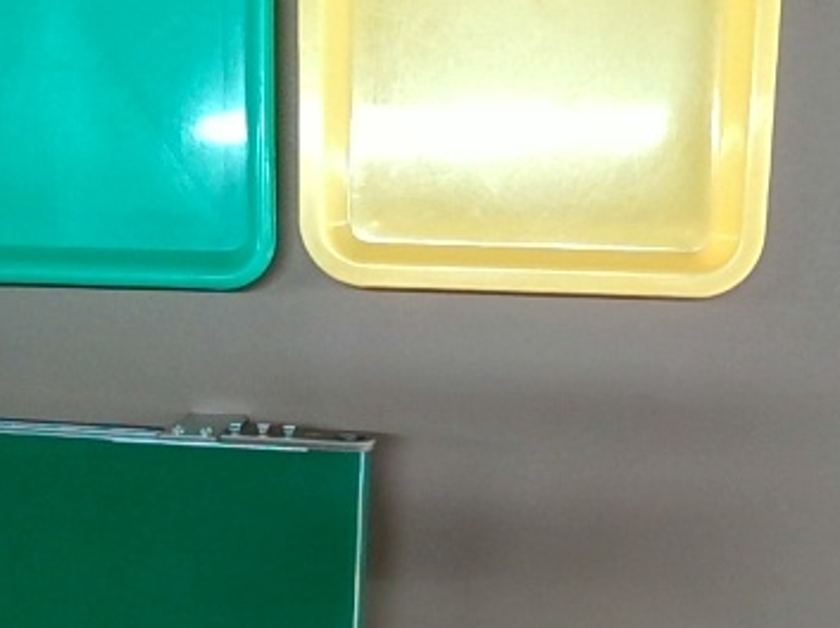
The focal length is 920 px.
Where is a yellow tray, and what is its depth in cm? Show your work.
Pixel: (538, 1)
Edge pixels: (301, 51), (776, 51)
Apparent size = 776 - 301 = 475 px
Actual size ≈ 26.4 cm
Distance = focal length * actual size / apparent size = 920 * 26.4 / 475 = 51.1 cm
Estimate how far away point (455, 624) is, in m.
0.582
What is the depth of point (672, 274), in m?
0.532
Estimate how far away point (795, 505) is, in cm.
57.6
